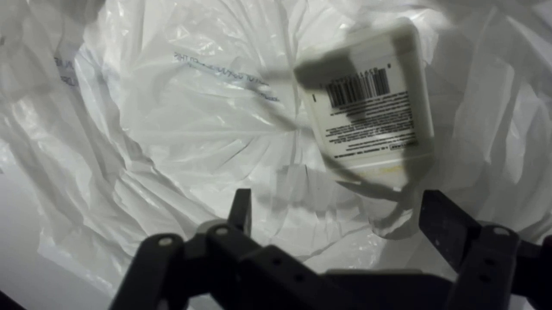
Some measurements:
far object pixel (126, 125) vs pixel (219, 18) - Pixel (126, 125)
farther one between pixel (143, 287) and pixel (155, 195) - Pixel (155, 195)
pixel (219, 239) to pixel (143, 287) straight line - 1.2 inches
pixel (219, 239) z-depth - 4.3 inches
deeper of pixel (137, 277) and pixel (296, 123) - Pixel (296, 123)
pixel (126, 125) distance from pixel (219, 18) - 4.4 inches
